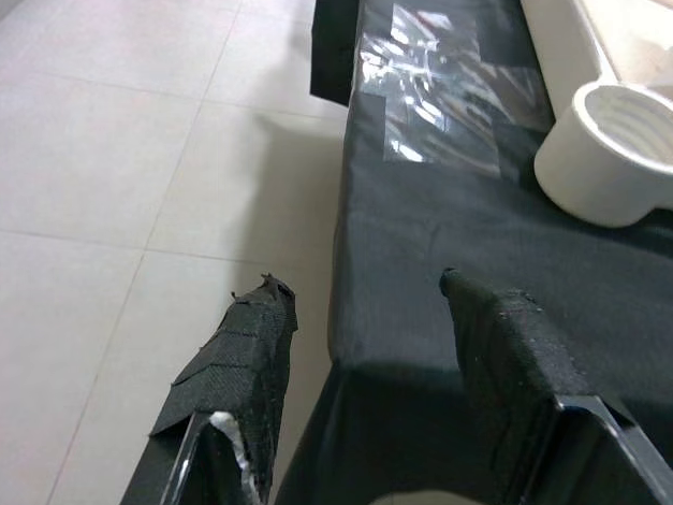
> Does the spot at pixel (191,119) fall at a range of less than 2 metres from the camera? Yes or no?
Yes.
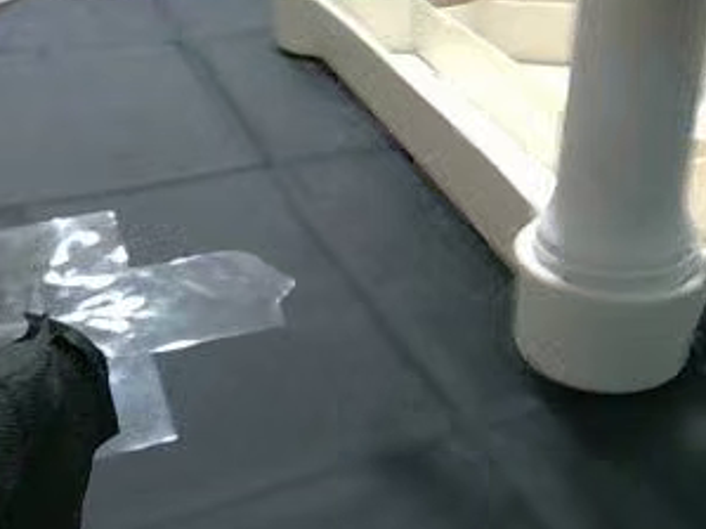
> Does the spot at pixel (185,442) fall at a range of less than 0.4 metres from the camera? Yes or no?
Yes.
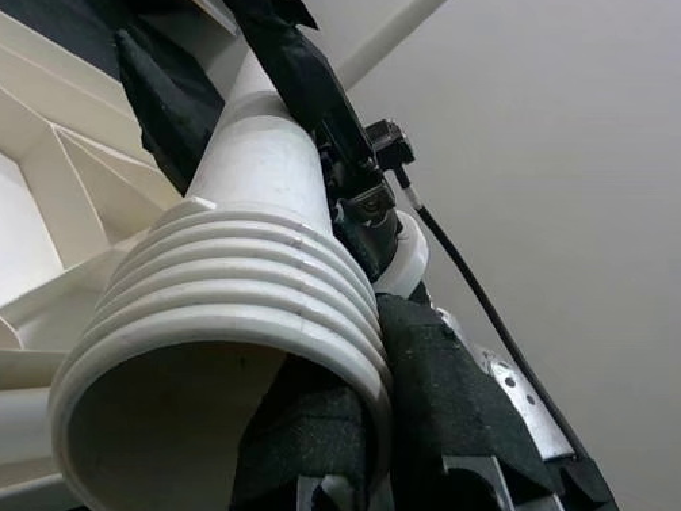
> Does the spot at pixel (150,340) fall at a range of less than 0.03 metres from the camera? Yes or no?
No.
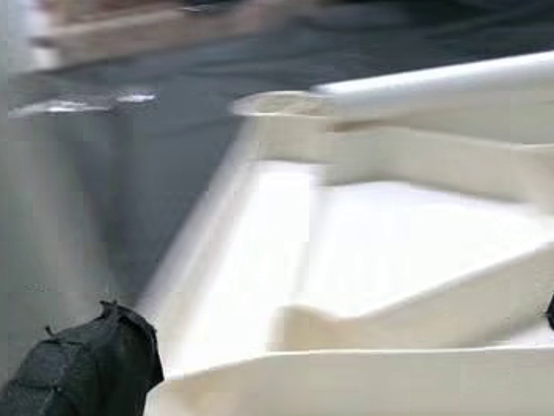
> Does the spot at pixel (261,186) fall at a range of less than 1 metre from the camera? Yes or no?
Yes.
